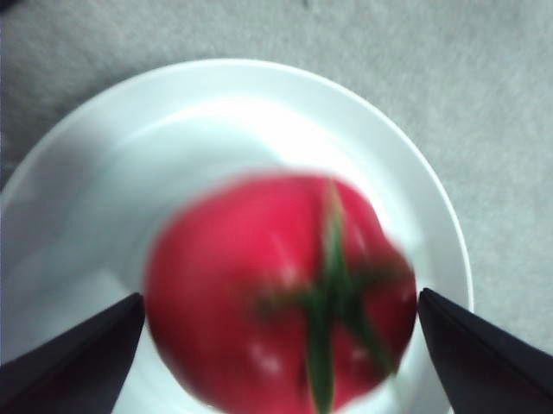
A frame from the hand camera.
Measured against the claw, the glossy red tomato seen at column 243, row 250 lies left.
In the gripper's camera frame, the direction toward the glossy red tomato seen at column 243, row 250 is up.
